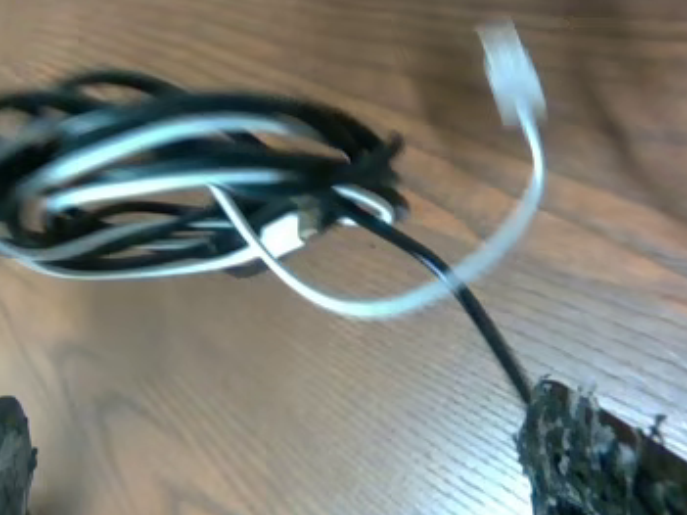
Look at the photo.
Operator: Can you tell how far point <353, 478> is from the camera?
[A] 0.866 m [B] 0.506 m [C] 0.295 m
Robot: [C]
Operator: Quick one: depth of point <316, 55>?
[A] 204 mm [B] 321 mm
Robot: [B]
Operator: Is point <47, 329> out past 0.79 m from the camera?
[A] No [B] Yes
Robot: [A]
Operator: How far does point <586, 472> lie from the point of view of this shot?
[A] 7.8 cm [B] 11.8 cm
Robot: [A]
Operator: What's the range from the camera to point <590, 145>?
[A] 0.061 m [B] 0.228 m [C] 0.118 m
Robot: [B]
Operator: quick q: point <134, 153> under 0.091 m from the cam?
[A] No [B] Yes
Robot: [A]
